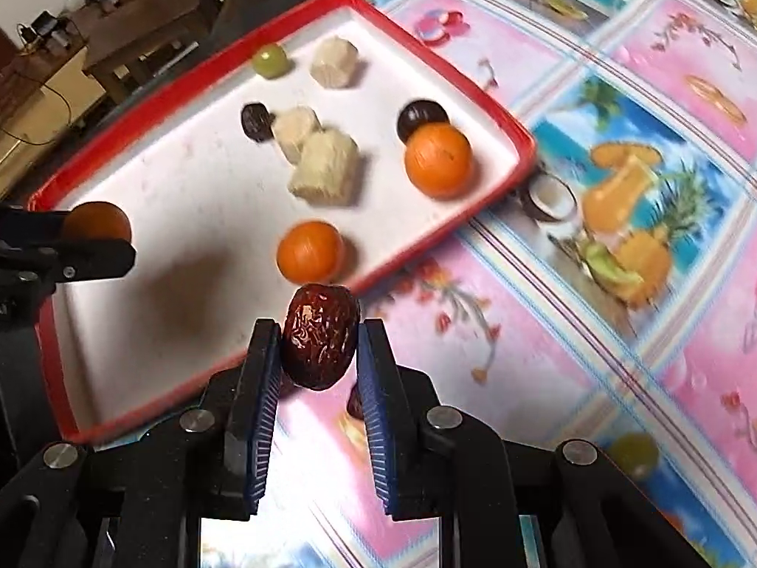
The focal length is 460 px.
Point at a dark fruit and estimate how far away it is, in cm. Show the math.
Pixel: (322, 320)
Edges: (314, 389), (325, 285)
Size in pixels = √((325 - 314)² + (389 - 285)²) = 105 px
Actual size ≈ 2.9 cm
Distance = focal length × actual size / size in pixels = 460 × 2.9 / 105 = 12.7 cm
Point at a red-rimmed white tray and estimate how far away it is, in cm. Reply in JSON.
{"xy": [128, 346], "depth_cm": 25.1}
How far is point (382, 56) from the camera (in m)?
0.304
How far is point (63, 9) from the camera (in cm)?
162.5
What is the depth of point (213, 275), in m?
0.257
